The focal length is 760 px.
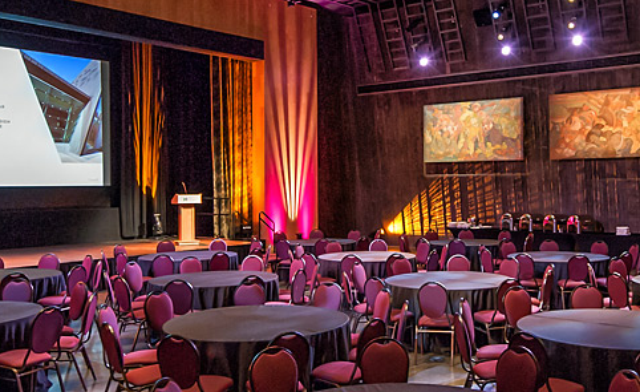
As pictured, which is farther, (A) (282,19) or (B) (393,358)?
(A) (282,19)

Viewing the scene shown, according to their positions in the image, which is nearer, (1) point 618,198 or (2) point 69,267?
(2) point 69,267

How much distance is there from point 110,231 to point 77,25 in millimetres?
4615

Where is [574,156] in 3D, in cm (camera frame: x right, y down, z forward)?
(543, -82, 1597)

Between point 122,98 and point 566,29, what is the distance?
371 inches

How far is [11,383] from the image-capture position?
6.86 metres

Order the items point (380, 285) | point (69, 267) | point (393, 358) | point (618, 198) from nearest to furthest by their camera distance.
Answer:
point (393, 358) < point (380, 285) < point (69, 267) < point (618, 198)

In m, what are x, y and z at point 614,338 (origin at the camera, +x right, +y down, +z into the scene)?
(2.07, 1.00, 5.13)

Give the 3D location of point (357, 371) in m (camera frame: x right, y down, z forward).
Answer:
(0.27, 1.20, 5.05)

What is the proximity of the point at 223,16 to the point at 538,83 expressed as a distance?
6901mm

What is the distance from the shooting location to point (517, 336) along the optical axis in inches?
191

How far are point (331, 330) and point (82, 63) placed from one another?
1145 cm

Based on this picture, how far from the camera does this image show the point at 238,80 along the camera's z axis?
17573 mm

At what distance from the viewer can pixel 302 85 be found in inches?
731

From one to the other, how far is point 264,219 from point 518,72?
259 inches

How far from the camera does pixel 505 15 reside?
55.0 feet

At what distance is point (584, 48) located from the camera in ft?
52.3

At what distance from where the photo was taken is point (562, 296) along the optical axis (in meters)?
9.35

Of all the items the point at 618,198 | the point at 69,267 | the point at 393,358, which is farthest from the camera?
the point at 618,198

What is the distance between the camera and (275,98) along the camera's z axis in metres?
17.8

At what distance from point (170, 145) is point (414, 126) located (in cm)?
586

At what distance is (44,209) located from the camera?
15.1 meters

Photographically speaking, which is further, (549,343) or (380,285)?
(380,285)
